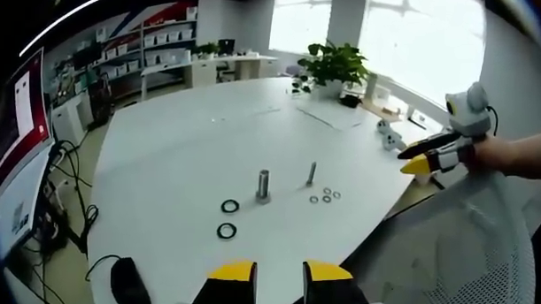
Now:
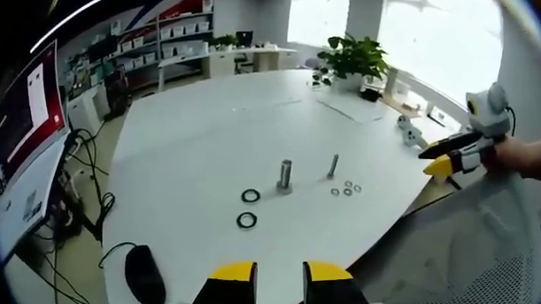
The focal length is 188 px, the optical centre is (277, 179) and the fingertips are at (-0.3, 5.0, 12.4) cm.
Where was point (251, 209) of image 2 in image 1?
[231, 219]
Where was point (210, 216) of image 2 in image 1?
[191, 227]
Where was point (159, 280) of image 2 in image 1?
[144, 292]
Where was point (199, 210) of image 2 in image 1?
[180, 222]
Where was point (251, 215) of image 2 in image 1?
[231, 225]
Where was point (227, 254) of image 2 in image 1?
[208, 264]
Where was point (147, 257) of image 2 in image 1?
[131, 269]
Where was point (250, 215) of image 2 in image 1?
[229, 225]
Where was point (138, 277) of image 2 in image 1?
[124, 290]
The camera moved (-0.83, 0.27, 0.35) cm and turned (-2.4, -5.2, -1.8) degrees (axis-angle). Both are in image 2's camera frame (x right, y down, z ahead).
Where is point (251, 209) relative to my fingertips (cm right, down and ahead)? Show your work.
Match in image 1: (231, 219)
Lens distortion: small
Without the rotation = (231, 219) rotated by (2.4, 5.2, 1.8) degrees = (248, 209)
Shift in x = 248 - 251 = -3 px, too small to triangulate
Depth ~ 33.7 cm
Right of the camera = (x - centre x) * depth / focal length = (251 - 277) * 33.7 / 188 = -4.7 cm
Down from the camera = (y - centre y) * depth / focal length = (209 - 179) * 33.7 / 188 = 5.4 cm
From the fingertips = (right, down, depth) - fingertips = (-4.7, 5.4, 33.7) - (-0.3, 5.0, 12.4) = (-4.4, 0.4, 21.3) cm
Between the fingers? no
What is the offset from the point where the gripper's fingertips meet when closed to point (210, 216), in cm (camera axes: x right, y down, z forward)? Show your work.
Match in image 1: (191, 227)
Lens distortion: small
Without the rotation = (191, 227) rotated by (2.4, 5.2, 1.8) degrees = (210, 215)
Shift in y = 215 - 216 = -1 px, too small to triangulate
Depth ~ 31.9 cm
Right of the camera ~ -12.0 cm
Down from the camera ~ 6.6 cm
From the fingertips = (right, down, depth) - fingertips = (-12.0, 6.6, 31.9) - (-0.3, 5.0, 12.4) = (-11.7, 1.6, 19.5) cm
Between the fingers? no
